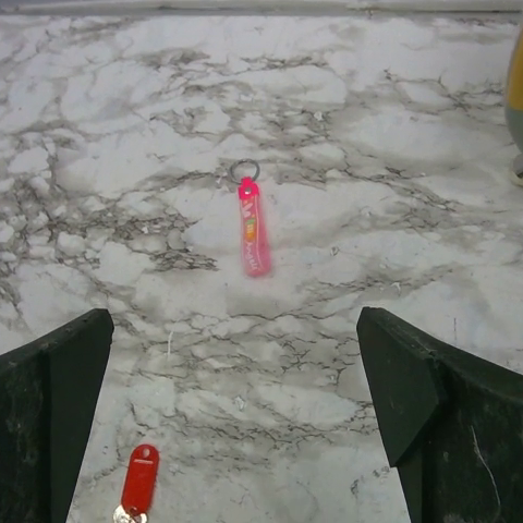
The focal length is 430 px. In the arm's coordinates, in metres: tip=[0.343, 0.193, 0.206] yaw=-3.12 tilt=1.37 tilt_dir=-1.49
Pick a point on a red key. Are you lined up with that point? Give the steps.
Red key: at (138, 487)
Spot straight below the gripper: (307, 405)
Offset right in the picture ≈ -0.129 m
Offset up in the picture ≈ -0.054 m
Picture right, in the arm's axes = (cos(yaw), sin(yaw)) = (cos(-3.12), sin(-3.12)) = (-1.000, -0.022)
Picture up, in the arm's axes = (-sin(yaw), cos(yaw)) = (0.022, -1.000)
Move = offset right · picture right + offset up · picture up = -0.129 · (-1.000, -0.022) + (-0.054) · (0.022, -1.000) = (0.128, 0.057) m
Target = tip + move = (0.343, 0.193) + (0.128, 0.057) = (0.471, 0.250) m
Length of the move = √(0.128² + 0.057²) = 0.140 m
Lined up (within 0.02 m)? 0.140 ≥ 0.02, so no
